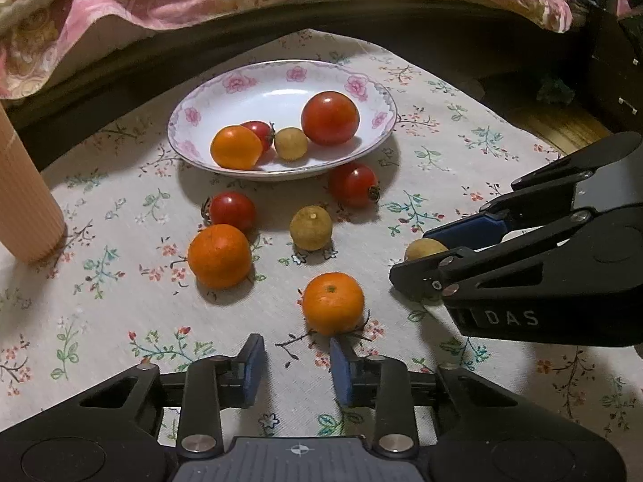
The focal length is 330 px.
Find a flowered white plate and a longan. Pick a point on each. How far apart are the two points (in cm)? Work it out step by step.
Flowered white plate: at (274, 83), depth ≈ 29.8 cm
Longan: at (311, 227), depth ≈ 19.0 cm
Difference across the image ≈ 16.4 cm
Depth difference = 29.8 − 19.0 = 10.8 cm
Total distance = √(difference across the image² + depth difference²) = √(16.4² + 10.8²) = 19.6 cm
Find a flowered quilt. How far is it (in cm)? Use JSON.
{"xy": [166, 0], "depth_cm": 22.8}
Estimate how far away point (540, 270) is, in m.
0.08
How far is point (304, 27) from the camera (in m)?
0.32
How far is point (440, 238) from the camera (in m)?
0.18
